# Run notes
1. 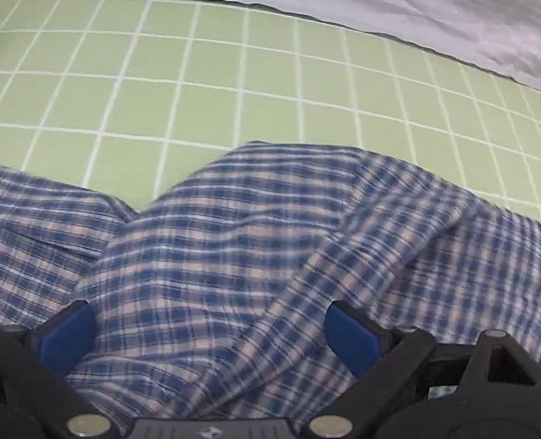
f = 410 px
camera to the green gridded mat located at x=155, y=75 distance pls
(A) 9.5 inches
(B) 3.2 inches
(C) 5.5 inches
A
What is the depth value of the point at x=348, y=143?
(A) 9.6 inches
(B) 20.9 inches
A
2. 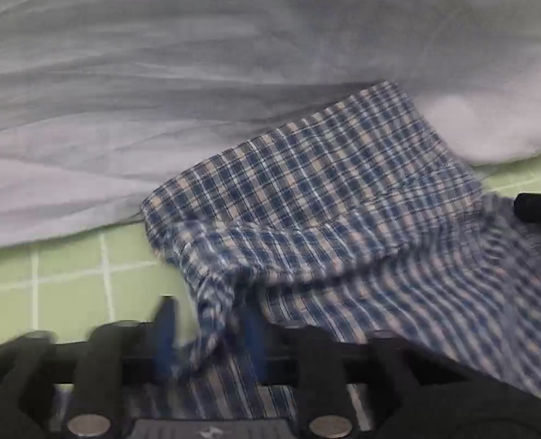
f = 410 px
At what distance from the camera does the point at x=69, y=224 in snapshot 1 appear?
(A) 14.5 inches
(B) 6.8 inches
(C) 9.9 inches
B
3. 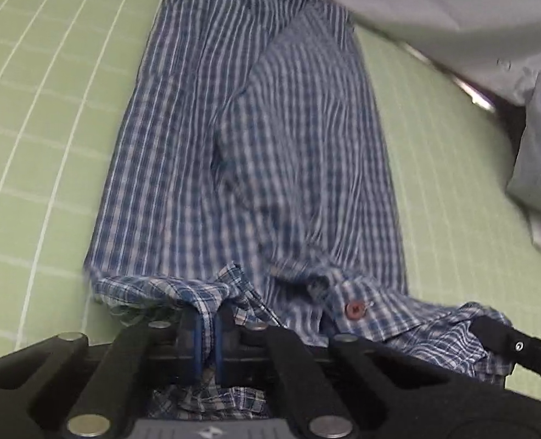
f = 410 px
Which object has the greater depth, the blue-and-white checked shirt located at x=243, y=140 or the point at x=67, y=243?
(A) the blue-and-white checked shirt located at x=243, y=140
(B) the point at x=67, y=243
A
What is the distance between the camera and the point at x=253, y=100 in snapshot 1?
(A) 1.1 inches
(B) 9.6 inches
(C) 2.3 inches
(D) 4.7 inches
B
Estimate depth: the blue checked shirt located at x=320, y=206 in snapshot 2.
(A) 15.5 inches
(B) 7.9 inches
B
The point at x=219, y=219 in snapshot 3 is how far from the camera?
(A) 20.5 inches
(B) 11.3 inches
B
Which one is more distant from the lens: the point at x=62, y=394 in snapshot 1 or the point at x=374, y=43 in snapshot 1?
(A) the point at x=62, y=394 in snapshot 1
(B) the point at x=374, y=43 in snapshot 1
B
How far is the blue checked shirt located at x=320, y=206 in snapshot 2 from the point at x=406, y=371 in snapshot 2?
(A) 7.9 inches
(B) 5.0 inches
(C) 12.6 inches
B
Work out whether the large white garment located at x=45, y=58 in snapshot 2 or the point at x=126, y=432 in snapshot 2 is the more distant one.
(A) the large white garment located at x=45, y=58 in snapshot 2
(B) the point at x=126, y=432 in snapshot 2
A
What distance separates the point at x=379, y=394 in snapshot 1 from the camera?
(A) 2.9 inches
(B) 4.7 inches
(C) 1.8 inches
A
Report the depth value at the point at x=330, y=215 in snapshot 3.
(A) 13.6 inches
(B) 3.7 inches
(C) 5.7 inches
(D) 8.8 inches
A
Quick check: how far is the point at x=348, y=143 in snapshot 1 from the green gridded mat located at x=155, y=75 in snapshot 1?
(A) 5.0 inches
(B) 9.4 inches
A
